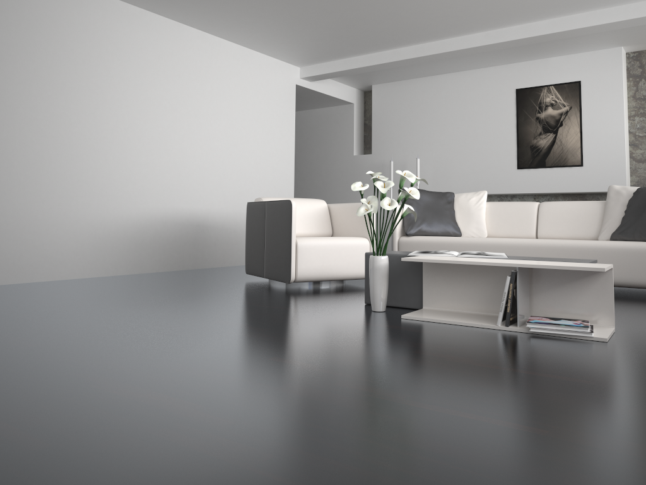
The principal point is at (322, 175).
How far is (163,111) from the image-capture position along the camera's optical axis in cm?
544

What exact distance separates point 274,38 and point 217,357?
4613 millimetres

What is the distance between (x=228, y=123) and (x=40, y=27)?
7.14ft

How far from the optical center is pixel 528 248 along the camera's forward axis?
171 inches

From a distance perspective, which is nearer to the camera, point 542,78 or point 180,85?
point 180,85

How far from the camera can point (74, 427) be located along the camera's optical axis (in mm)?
1343

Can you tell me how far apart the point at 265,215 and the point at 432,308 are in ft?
5.77

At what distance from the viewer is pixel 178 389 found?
165 centimetres

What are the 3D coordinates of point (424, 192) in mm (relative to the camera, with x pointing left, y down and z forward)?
(-949, 154, 5173)

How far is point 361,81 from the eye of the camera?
791 cm

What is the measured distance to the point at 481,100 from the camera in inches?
282

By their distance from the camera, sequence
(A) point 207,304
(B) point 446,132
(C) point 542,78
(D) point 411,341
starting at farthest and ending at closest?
(B) point 446,132
(C) point 542,78
(A) point 207,304
(D) point 411,341

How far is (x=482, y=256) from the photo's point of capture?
3046 mm

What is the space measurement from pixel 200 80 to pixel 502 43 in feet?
10.4

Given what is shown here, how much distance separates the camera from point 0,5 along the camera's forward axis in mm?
4240

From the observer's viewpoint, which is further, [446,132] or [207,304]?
[446,132]

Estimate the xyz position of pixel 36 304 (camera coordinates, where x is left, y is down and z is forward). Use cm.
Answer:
(167, 75, 324)

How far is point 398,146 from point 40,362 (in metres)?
6.31

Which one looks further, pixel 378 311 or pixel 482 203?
pixel 482 203

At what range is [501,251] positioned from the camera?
4.45 meters

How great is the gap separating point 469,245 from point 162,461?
12.4ft

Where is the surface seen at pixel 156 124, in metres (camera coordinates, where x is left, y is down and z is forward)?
(1.61, -0.50, 5.37)

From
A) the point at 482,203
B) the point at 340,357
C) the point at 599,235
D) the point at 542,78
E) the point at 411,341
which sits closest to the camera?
the point at 340,357
